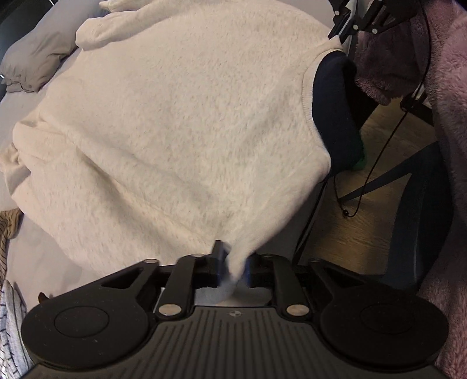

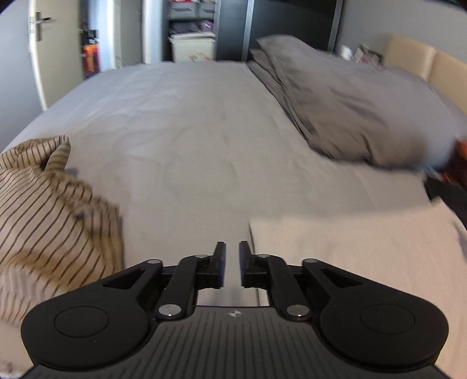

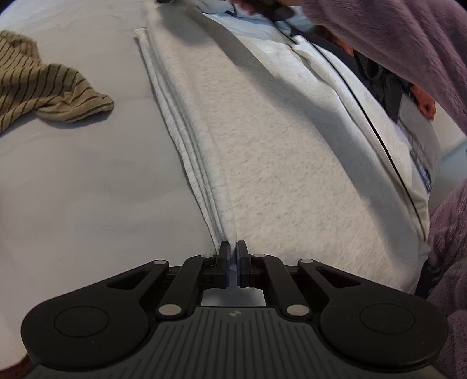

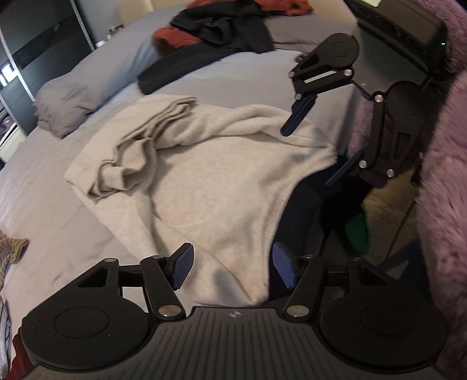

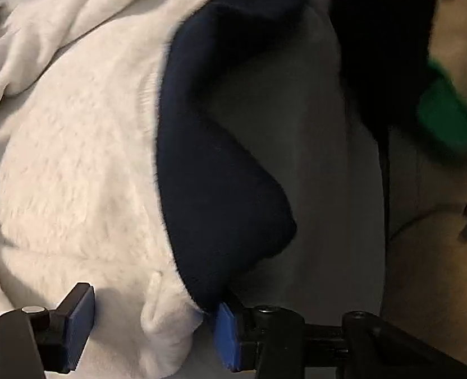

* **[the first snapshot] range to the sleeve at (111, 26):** 33 centimeters
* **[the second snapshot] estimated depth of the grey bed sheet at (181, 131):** 46 centimeters
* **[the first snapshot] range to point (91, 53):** 36 centimeters
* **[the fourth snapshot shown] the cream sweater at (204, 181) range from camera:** 28 centimeters
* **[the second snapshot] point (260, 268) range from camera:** 10 centimeters
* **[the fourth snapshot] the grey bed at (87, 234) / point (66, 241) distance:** 5 centimeters
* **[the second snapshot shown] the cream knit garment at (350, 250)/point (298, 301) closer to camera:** Point (298, 301)
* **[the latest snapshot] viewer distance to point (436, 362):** 8 centimeters
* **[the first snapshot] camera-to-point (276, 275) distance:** 8 centimeters
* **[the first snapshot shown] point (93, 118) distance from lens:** 25 centimeters
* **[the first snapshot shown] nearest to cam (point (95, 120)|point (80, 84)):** Point (95, 120)
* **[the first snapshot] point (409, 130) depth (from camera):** 79 centimeters
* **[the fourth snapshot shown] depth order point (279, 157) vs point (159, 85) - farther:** Point (159, 85)
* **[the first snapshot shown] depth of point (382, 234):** 71 centimeters
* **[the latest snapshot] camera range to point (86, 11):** 26 centimeters
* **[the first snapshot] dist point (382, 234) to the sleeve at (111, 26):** 110 centimeters
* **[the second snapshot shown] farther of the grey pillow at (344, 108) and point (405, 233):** The grey pillow at (344, 108)
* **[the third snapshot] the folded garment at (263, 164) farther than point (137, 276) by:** 12 centimeters
